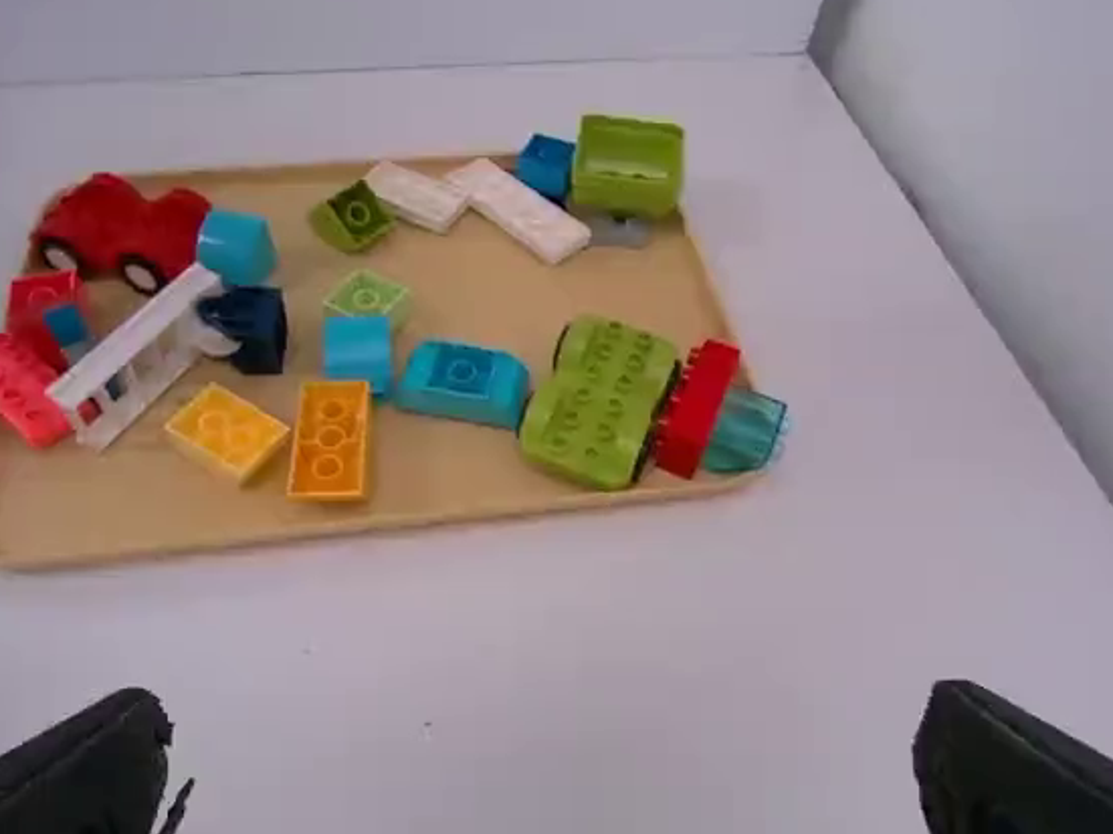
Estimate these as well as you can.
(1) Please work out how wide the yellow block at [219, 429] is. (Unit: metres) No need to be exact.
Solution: 0.03 m
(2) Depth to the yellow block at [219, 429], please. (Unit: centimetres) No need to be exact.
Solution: 36 cm
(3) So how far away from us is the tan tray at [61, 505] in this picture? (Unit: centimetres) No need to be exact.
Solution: 36 cm
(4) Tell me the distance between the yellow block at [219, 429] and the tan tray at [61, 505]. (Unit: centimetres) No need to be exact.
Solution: 8 cm
